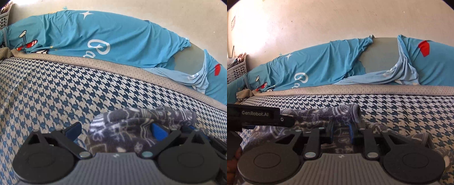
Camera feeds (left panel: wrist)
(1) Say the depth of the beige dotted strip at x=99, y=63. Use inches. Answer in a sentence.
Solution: Its depth is about 12.1 inches.
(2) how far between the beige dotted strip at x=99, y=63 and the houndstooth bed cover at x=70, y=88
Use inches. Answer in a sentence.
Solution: I get 4.7 inches.
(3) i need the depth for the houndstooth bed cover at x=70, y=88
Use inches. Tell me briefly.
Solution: 9.5 inches.
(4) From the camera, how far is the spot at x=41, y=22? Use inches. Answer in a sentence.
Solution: The spot at x=41, y=22 sits about 10.0 inches away.
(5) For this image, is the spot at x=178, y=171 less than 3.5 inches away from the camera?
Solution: Yes.
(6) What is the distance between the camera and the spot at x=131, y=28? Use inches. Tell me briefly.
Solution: 10.6 inches.
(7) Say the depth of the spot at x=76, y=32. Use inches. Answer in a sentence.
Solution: The spot at x=76, y=32 sits about 10.9 inches away.
